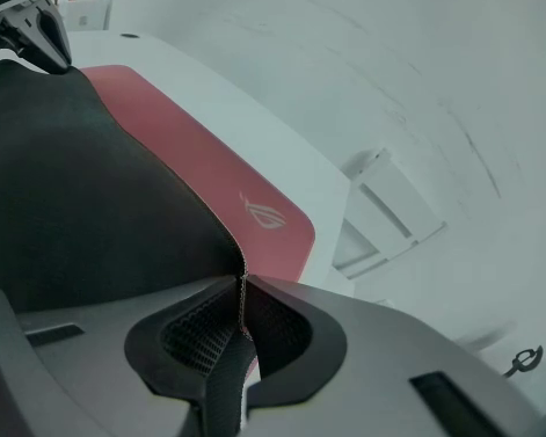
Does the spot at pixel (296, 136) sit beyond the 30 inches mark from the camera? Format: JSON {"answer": false}
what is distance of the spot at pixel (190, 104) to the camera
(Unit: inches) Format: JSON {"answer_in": 8.8}
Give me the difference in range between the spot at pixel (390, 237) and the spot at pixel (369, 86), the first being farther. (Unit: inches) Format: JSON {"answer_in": 7.7}
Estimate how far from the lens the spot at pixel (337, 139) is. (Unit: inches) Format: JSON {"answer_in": 19.6}
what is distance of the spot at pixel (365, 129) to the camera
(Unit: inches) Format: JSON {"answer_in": 17.7}
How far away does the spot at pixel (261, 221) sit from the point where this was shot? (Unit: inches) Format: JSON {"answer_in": 6.8}
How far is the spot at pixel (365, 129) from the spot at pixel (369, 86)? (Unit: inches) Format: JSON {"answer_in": 4.8}
